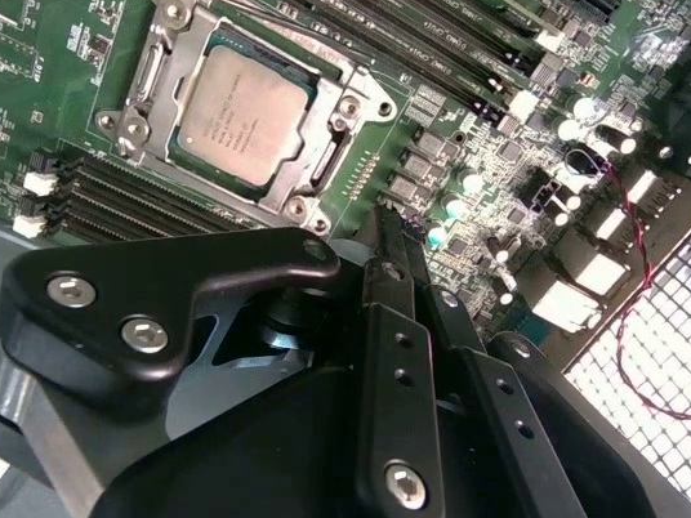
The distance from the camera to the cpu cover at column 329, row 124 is 20 cm.
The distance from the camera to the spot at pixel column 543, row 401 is 10 cm.
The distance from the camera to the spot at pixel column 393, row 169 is 21 cm.
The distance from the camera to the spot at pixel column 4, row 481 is 14 cm.
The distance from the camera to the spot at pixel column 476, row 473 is 8 cm.
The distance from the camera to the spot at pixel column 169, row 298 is 8 cm.
